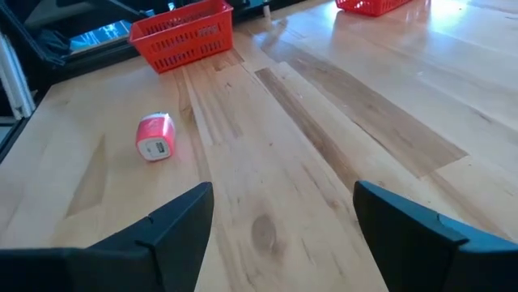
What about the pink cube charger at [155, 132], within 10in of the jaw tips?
Yes

